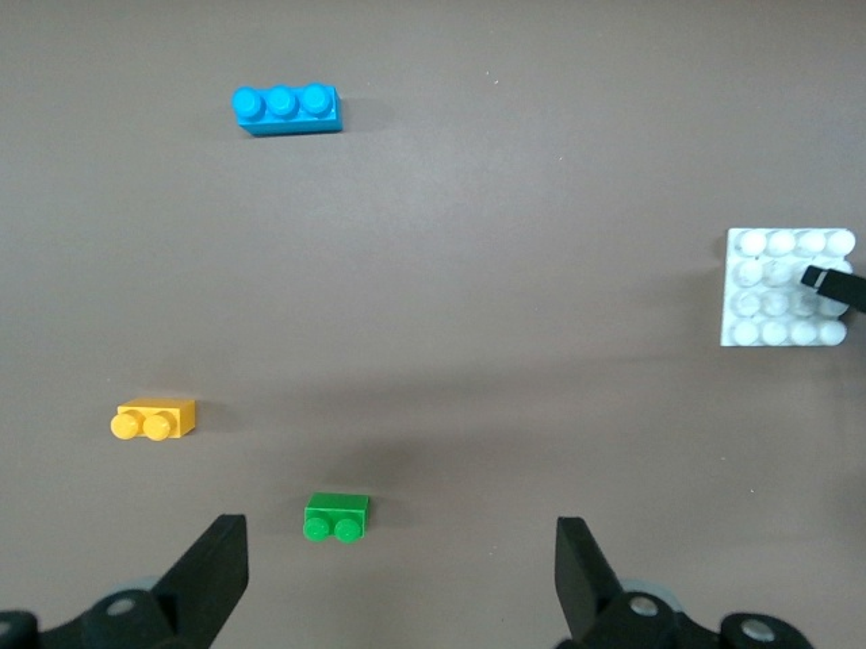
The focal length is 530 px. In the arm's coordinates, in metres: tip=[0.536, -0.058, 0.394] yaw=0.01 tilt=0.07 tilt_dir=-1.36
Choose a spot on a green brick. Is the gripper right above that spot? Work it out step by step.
Green brick: at (332, 514)
Going straight down, the gripper lands at: (422, 330)
Error right in the image ~ -0.099 m
Error up in the image ~ -0.184 m
Image right, in the arm's axes = (cos(yaw), sin(yaw)) = (cos(0.01), sin(0.01)) = (1.000, 0.010)
Image up, in the arm's axes = (-sin(yaw), cos(yaw)) = (-0.010, 1.000)
Move = error right * image right + error up * image up = -0.099 * (1.000, 0.010) + (-0.184) * (-0.010, 1.000) = (-0.097, -0.185) m
New position = tip + move = (0.536, -0.058) + (-0.097, -0.185) = (0.439, -0.243) m
Distance to move = sqrt((-0.097)**2 + (-0.185)**2) = 0.209 m
Lined up (within 0.02 m)? 0.209 >= 0.02, so no
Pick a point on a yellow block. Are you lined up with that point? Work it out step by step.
Yellow block: at (160, 419)
Going straight down, the gripper lands at: (422, 330)
Error right in the image ~ -0.261 m
Error up in the image ~ -0.074 m
Image right, in the arm's axes = (cos(yaw), sin(yaw)) = (cos(0.01), sin(0.01)) = (1.000, 0.010)
Image up, in the arm's axes = (-sin(yaw), cos(yaw)) = (-0.010, 1.000)
Move = error right * image right + error up * image up = -0.261 * (1.000, 0.010) + (-0.074) * (-0.010, 1.000) = (-0.260, -0.077) m
New position = tip + move = (0.536, -0.058) + (-0.260, -0.077) = (0.276, -0.135) m
Distance to move = sqrt((-0.260)**2 + (-0.077)**2) = 0.271 m
Lined up (within 0.02 m)? 0.271 >= 0.02, so no
